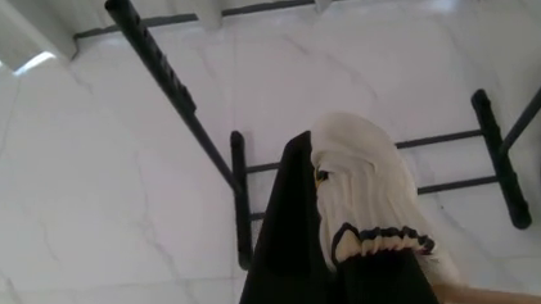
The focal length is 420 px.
- How much extra distance from the camera does the surface at (314, 84) have compared with the surface at (199, 299)? Use m. Leave out the unit.
= 0.22
- Please report the distance between the lens and the surface at (107, 213). Use m. Leave out the unit.
= 1.22
- Which one is more in the foreground, the surface at (523, 219) or the surface at (35, 92)?
= surface at (523, 219)
- Which is farther from the spot the photo was taken from, the surface at (184, 289) or the surface at (25, 146)?
= surface at (25, 146)
- Calculate the distance from the surface at (35, 92) to the surface at (199, 299). Use m. Leave out the unit.
= 0.93
- How far off is the surface at (107, 213) from the surface at (314, 84)? Use m. Leave out the unit.
= 0.73
- How long would a straight line from the surface at (184, 289) to the surface at (25, 146) be? Use m. Leave out the unit.
= 0.73
